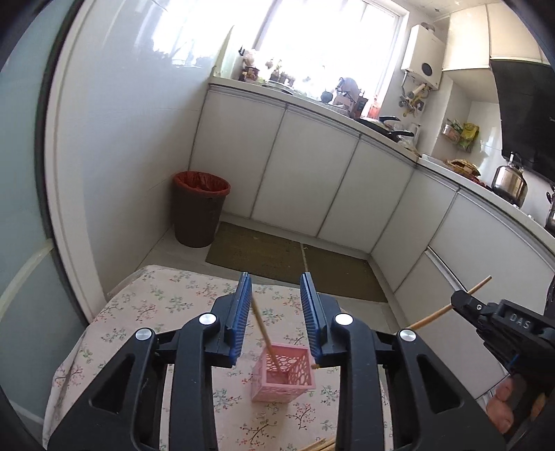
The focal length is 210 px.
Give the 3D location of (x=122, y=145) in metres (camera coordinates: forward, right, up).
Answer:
(0.429, -0.413, 0.216)

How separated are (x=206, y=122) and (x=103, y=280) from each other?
842mm

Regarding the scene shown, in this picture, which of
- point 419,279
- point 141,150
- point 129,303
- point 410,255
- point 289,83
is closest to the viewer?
point 129,303

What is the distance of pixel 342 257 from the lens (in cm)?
132.2

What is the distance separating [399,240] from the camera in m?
1.061

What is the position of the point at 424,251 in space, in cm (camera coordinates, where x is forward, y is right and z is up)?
(85.3, 70.5, -11.9)

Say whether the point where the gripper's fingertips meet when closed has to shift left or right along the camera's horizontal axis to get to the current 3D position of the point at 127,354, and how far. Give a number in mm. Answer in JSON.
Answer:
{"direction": "left", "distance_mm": 52}

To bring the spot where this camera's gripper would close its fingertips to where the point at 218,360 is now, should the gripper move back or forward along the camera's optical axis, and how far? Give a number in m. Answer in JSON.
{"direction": "back", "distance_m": 0.066}

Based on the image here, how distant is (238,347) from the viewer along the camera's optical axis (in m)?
0.072

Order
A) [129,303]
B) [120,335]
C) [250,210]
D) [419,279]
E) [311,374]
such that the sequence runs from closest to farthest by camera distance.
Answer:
[311,374] < [120,335] < [129,303] < [419,279] < [250,210]

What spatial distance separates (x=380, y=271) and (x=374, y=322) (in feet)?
1.306

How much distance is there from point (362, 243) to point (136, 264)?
1.243 metres

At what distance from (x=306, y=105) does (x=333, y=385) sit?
105.9 centimetres

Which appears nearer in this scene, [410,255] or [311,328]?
[311,328]

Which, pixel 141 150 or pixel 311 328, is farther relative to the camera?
pixel 141 150

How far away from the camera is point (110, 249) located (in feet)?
1.653

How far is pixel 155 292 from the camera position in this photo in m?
0.391

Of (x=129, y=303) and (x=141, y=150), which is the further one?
(x=141, y=150)

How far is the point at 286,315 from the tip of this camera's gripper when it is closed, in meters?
0.369

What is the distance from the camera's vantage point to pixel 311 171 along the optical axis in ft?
3.500

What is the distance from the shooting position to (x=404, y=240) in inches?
40.25

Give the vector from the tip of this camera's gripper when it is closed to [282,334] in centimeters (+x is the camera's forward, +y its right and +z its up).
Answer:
(28.4, 1.0, -19.4)

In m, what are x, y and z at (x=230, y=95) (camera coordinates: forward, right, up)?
(0.875, -0.227, 0.631)

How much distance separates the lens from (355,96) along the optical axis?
1187 mm

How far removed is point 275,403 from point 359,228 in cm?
111.7

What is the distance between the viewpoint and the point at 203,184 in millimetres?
1009

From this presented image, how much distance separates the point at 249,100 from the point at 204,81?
24.2cm
